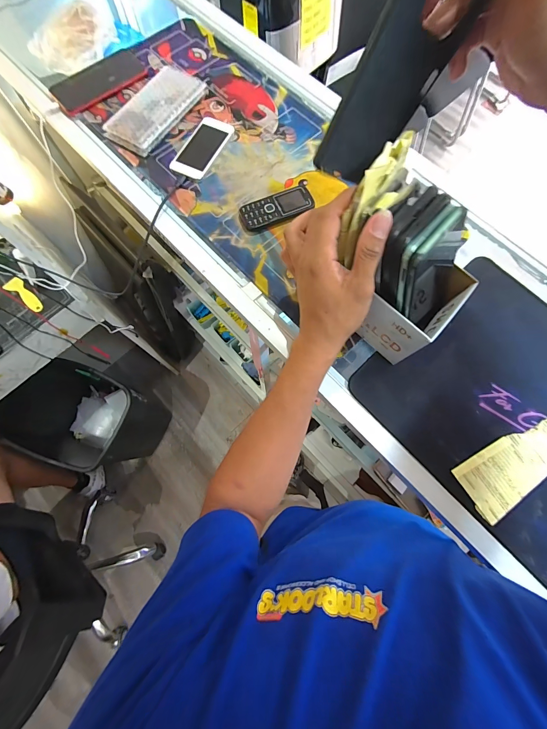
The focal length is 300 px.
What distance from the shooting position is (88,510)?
1209 mm

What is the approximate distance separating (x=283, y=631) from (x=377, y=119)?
1.363ft

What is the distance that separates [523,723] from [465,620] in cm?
5.3

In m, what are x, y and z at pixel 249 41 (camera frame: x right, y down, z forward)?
(-0.047, -0.636, 0.589)

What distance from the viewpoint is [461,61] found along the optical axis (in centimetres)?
24.8

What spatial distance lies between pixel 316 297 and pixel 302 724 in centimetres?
29.1

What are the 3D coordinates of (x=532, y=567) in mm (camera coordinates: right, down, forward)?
(287, 226, 332)

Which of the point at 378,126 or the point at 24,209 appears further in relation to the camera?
the point at 24,209

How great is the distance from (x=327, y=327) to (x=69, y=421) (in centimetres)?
128.7

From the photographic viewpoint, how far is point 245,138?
0.50m

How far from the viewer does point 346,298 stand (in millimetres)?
288

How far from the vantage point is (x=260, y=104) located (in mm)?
524

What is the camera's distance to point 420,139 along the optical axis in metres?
1.58

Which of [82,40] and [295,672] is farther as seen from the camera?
[82,40]

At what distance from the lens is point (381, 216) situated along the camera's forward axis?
0.26 meters

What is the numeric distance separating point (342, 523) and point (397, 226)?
314 millimetres

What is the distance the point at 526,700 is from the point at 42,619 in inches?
34.76

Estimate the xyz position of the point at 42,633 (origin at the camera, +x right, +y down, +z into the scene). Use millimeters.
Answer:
(-503, 587, 652)

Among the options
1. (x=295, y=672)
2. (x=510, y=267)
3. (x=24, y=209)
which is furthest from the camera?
(x=24, y=209)

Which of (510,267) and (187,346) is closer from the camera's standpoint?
(510,267)

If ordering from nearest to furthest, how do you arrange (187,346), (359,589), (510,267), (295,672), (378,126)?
(295,672)
(359,589)
(378,126)
(510,267)
(187,346)

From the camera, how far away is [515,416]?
1.242 feet

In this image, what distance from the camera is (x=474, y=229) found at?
48.8cm
